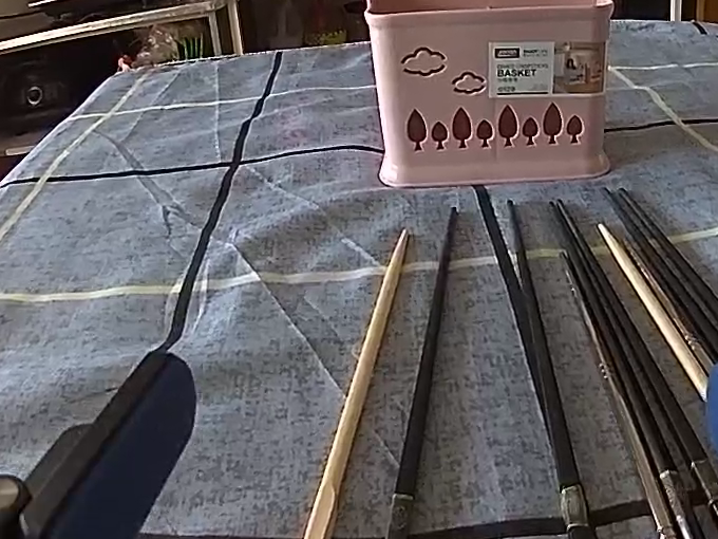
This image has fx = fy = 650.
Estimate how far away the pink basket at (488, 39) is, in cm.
38.7
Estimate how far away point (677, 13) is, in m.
1.414
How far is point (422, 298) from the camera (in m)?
0.298
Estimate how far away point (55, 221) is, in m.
0.379
